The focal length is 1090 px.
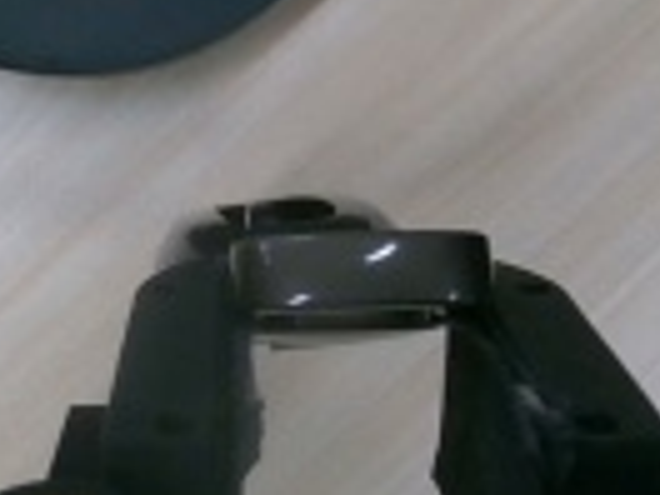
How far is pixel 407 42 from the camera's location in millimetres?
275

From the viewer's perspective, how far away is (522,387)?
0.085 metres

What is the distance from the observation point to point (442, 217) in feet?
0.922

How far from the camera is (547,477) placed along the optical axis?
0.078 meters

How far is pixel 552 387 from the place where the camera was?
0.083m

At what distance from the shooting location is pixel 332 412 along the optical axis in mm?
281

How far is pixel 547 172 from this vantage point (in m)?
0.285

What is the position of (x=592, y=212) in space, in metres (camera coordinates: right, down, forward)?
(0.067, -0.009, 0.288)

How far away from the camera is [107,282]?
10.55 inches

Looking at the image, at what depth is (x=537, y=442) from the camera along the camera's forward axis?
0.259ft

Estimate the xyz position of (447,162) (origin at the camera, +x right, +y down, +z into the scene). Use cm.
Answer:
(2.9, -2.1, 28.0)

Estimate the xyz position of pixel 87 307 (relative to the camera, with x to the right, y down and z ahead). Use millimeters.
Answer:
(-61, 15, 268)
